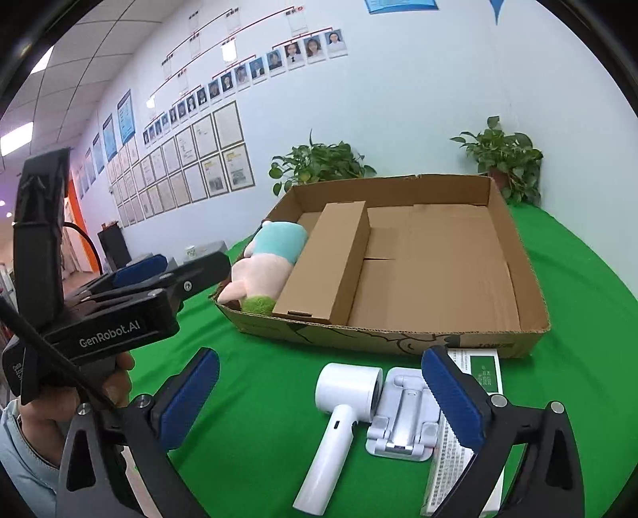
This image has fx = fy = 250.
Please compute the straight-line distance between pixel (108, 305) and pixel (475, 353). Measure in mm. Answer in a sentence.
Pixel (108, 305) and pixel (475, 353) are 323 mm apart.
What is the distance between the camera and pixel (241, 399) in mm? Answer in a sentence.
Pixel (241, 399) has a depth from the camera of 276 mm.
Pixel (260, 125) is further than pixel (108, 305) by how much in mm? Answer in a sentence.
The offset in depth of pixel (260, 125) relative to pixel (108, 305) is 1285 mm.
